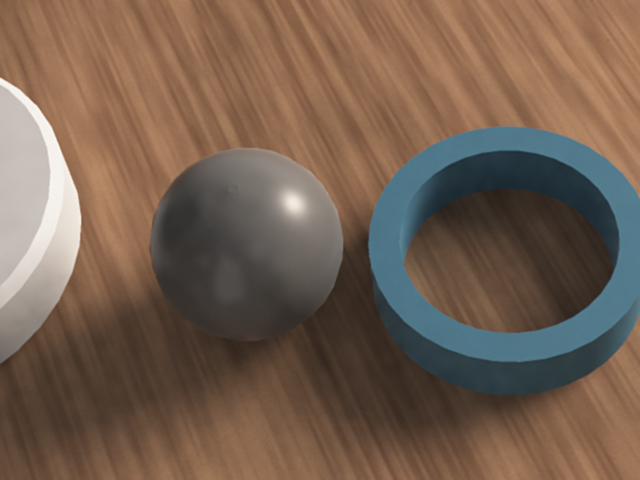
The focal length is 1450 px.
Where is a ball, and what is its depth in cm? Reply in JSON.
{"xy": [246, 244], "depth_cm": 47.0}
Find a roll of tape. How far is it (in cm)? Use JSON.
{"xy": [507, 169], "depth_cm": 53.6}
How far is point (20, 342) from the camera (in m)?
0.521
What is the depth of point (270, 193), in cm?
47.6
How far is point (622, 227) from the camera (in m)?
0.504
